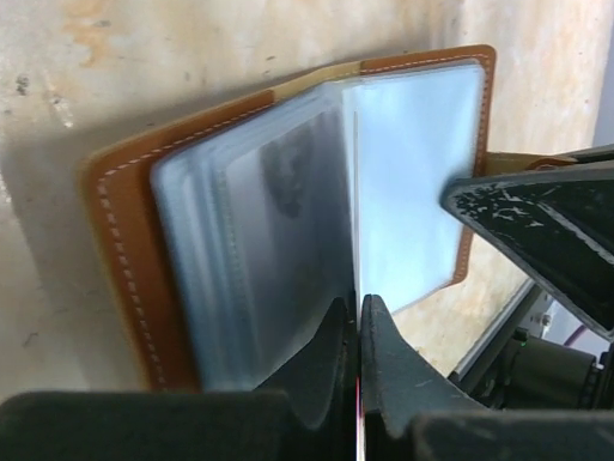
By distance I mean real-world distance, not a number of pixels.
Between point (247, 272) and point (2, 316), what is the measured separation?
5.0 cm

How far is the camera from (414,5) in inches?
7.44

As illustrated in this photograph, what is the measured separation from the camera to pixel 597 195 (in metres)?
0.172

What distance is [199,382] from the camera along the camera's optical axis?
12.9 centimetres

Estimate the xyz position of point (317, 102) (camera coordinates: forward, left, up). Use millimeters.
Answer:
(140, -3, 34)

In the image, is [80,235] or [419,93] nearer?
[80,235]

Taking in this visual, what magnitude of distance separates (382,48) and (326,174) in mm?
62

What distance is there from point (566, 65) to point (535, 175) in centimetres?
24.5

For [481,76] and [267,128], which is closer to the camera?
[267,128]

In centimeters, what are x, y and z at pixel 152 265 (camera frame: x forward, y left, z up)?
(11.2, 3.2, -0.7)

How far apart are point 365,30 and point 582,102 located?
0.353m

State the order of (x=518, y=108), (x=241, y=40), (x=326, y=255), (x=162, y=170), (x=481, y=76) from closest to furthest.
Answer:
(x=162, y=170), (x=241, y=40), (x=326, y=255), (x=481, y=76), (x=518, y=108)

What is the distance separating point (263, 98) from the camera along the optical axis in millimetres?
131

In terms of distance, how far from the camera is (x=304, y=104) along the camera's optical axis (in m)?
0.137

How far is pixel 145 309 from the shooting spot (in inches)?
4.48

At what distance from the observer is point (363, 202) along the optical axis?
0.170 m

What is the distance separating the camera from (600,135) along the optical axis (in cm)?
55.3

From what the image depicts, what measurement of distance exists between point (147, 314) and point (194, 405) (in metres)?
0.085

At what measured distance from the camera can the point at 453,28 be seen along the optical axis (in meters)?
0.217

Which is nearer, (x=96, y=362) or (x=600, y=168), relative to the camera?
(x=96, y=362)

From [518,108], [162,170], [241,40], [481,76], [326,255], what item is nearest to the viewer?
[162,170]

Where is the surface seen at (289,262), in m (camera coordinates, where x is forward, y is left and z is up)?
(0.139, 0.004, -0.009)
